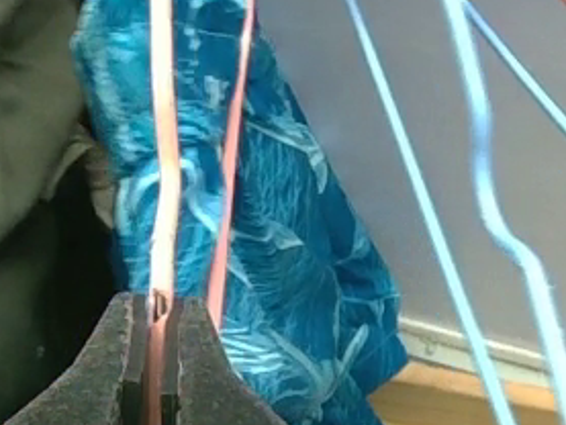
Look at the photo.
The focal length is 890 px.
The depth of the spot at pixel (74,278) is 29.3 cm.
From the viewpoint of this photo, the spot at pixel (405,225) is 61.6 cm away.
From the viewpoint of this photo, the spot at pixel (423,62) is 52.6 cm away.
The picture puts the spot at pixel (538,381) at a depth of 63.3 cm.
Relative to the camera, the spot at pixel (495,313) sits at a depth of 63.6 cm.
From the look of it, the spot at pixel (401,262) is 63.8 cm from the camera.
